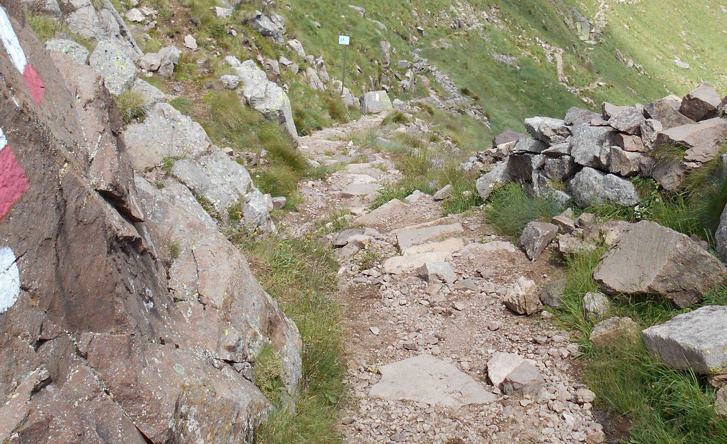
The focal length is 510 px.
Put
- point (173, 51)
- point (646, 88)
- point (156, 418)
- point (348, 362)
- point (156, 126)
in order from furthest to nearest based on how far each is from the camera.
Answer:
point (646, 88) > point (173, 51) > point (156, 126) > point (348, 362) > point (156, 418)

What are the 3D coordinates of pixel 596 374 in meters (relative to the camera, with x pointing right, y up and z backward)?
(2.17, -1.41, -4.55)

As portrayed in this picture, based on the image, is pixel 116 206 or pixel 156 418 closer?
pixel 156 418

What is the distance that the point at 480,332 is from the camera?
18.7 ft

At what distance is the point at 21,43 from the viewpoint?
139 inches

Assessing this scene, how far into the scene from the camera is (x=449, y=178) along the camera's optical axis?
35.6ft

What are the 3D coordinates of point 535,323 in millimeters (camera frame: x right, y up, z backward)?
(1975, -1152, -5649)

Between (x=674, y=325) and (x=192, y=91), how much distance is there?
1112cm

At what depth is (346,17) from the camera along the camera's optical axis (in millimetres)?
25542

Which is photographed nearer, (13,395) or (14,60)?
(13,395)

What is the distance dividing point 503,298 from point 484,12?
38.6 metres

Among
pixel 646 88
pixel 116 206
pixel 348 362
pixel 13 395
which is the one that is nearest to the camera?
pixel 13 395

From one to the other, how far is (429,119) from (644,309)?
17221mm

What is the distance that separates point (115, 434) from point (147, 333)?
712 millimetres

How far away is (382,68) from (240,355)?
22760mm

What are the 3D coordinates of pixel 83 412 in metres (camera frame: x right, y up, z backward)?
(-1.34, -0.92, -2.66)

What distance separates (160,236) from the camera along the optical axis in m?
4.40

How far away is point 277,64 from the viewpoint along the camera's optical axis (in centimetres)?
1711

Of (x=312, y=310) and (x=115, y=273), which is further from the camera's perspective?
(x=312, y=310)

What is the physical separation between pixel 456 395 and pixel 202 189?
411cm

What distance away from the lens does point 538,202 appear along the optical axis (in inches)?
310

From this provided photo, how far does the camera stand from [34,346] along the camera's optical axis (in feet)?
8.58

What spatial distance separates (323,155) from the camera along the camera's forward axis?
45.0 feet
